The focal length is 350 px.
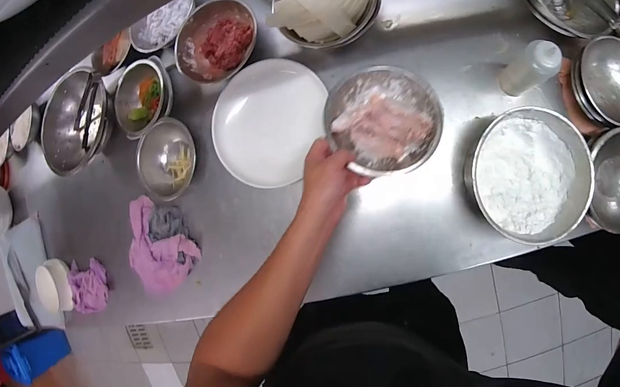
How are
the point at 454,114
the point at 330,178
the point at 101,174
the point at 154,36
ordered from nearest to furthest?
the point at 330,178 → the point at 454,114 → the point at 154,36 → the point at 101,174

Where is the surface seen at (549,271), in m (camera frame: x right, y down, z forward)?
(0.869, 0.293, 1.048)

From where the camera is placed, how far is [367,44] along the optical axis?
61.8cm

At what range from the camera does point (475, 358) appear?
56.79 inches

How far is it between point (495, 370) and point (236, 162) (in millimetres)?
1634

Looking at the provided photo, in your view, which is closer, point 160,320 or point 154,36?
point 154,36

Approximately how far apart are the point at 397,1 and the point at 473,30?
0.150 m

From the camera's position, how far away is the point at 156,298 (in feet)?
2.497

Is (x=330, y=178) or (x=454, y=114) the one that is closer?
(x=330, y=178)

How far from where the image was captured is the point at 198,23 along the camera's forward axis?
0.623m

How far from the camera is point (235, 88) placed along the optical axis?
611 millimetres

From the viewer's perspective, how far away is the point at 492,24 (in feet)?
1.728

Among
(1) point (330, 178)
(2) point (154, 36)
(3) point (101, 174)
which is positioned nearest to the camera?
(1) point (330, 178)

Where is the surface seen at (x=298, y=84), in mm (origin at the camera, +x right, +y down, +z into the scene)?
(-24, -188, 593)

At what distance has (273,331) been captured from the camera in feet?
1.295

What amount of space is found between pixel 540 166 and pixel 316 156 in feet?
1.243

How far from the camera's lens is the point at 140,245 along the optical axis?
696 millimetres

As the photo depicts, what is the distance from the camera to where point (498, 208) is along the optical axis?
1.654 feet

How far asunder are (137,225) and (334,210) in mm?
486

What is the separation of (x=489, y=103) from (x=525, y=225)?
227 millimetres

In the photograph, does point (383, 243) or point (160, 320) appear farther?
point (160, 320)

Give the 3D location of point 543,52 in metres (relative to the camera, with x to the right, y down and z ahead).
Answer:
(0.298, -0.194, 0.361)

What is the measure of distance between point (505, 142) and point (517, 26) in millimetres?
239
